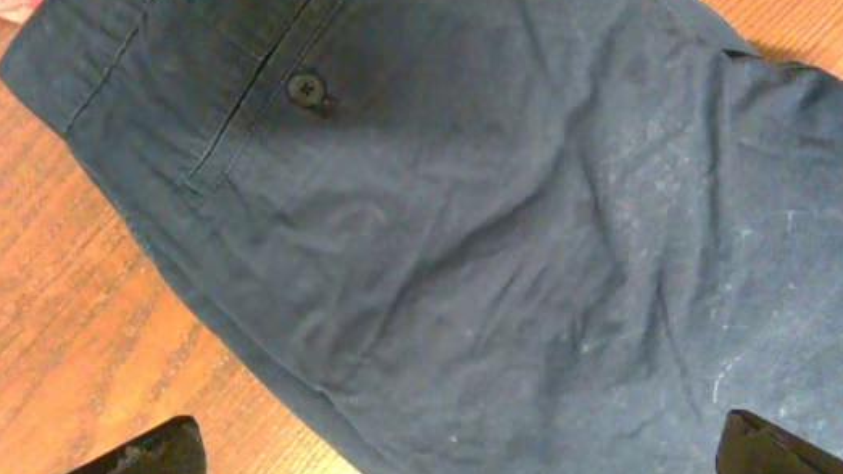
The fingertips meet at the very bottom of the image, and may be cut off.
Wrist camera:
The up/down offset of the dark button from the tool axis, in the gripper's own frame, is 4.8 centimeters up.
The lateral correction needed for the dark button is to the left.
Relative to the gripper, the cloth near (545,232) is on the right.
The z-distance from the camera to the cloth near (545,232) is 24.7 centimeters.
